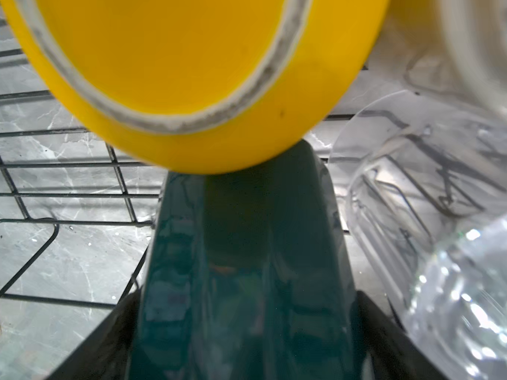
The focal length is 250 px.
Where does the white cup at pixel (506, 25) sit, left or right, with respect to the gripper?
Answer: Right.
